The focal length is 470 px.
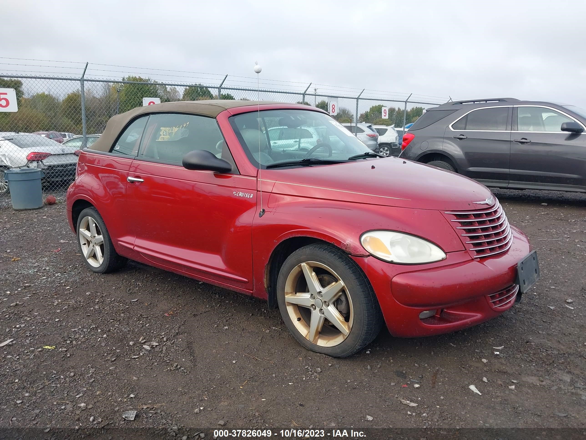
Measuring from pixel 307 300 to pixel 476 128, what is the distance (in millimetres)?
6467

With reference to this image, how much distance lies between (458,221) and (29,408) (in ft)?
8.92

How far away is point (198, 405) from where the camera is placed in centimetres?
264

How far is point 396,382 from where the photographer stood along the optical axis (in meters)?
2.84

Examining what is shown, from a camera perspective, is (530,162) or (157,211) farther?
(530,162)

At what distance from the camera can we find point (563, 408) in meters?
2.51

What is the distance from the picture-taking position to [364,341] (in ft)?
9.50

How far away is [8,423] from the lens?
98.7 inches

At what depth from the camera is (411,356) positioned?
123 inches

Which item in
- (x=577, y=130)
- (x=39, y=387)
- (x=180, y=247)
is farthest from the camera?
(x=577, y=130)

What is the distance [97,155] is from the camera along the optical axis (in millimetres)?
4695

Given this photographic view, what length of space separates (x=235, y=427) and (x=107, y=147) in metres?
3.24

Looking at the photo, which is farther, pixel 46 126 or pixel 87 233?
pixel 46 126

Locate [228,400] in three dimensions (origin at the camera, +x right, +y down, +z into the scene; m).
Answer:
(-0.37, 1.03, 2.69)

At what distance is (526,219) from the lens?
701 centimetres

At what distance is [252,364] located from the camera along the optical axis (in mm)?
3080

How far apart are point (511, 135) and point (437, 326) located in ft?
20.6

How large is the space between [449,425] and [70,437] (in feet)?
6.35

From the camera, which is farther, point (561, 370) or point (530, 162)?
point (530, 162)

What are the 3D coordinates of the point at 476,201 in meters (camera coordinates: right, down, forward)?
(1.19, -0.12, 3.07)

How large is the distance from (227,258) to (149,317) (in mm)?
909

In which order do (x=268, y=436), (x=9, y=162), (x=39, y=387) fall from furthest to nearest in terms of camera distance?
(x=9, y=162) > (x=39, y=387) > (x=268, y=436)

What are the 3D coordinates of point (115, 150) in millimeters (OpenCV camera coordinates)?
(-1729, -673, 4594)
